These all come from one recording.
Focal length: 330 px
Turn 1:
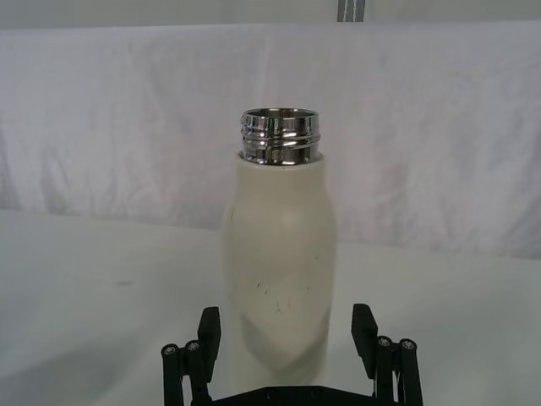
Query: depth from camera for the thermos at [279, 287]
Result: Approximately 17.1 cm.
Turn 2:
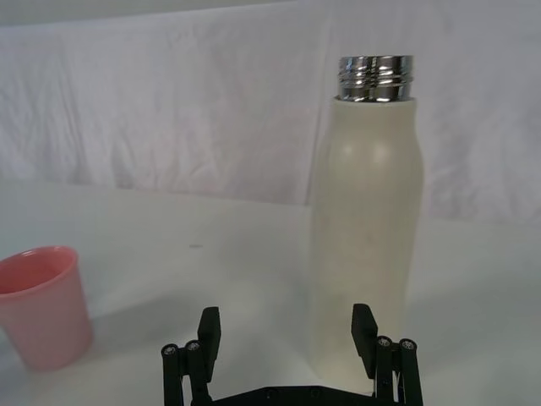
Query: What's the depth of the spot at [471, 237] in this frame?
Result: Roughly 44.3 cm.
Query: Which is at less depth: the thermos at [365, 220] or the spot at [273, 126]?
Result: The thermos at [365, 220] is nearer.
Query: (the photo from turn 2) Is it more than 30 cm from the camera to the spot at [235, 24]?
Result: yes
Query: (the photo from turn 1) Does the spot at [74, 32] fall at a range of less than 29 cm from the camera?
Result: no
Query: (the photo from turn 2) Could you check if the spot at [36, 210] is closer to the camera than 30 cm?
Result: no
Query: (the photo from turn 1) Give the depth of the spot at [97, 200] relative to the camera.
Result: It's 65.1 cm away.
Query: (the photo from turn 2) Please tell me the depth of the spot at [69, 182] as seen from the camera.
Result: That's 77.2 cm.
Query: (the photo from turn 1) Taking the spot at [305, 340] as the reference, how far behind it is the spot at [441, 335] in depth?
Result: 14.6 cm behind.
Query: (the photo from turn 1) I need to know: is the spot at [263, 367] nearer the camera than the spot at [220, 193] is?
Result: yes
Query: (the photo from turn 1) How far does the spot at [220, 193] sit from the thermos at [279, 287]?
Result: It comes to 43.5 cm.
